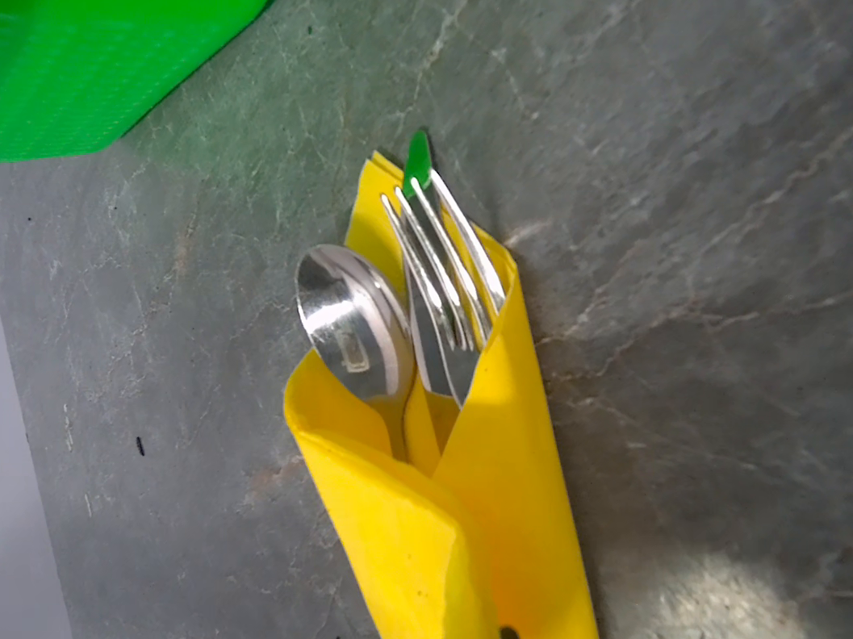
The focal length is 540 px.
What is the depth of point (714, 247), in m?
0.098
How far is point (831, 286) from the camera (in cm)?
8.8
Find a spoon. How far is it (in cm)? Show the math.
Location: (347, 303)
Endpoints: (331, 372), (406, 322)
Span in pixels = sqrt((406 - 331)**2 + (372 - 322)**2) = 90 px
Actual span ~ 2.5 cm
Depth = focal length * actual span / span in pixels = 540 * 2.5 / 90 = 15.0 cm
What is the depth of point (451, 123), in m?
0.132
